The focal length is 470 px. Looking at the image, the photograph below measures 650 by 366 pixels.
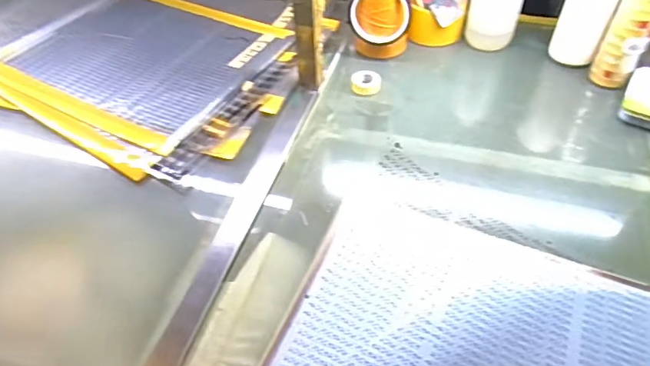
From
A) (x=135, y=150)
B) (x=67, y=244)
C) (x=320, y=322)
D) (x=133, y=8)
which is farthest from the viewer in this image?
(x=133, y=8)

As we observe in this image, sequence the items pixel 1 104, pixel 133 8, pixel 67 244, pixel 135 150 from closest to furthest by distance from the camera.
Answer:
pixel 67 244 → pixel 135 150 → pixel 1 104 → pixel 133 8

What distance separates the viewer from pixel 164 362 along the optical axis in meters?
0.421

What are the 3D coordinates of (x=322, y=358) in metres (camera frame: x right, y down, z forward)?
(-0.002, 0.145, 0.391)

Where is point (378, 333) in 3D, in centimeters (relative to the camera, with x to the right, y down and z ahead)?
(4.6, 13.0, 40.7)

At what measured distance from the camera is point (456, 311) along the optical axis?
42.5 centimetres

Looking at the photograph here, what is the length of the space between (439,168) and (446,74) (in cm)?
27.6

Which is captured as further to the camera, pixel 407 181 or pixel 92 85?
pixel 92 85

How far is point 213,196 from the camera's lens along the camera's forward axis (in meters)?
0.545

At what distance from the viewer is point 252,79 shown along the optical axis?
2.247 ft

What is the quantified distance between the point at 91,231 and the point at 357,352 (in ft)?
1.079

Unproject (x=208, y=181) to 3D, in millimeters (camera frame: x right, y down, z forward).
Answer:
(-139, -2, 561)

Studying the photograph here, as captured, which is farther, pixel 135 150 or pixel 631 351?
pixel 135 150

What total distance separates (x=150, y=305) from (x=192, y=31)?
19.13 inches

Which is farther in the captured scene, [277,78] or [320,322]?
[277,78]

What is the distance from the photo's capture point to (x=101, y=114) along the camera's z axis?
645 millimetres

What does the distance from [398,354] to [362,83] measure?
39.6 centimetres

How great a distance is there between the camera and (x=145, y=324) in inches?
17.83

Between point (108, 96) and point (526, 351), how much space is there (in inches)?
24.23

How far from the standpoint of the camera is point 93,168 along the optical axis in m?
0.570

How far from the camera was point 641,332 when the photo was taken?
418 millimetres

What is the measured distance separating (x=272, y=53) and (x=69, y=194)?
1.151 feet

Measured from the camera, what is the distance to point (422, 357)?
0.409 meters
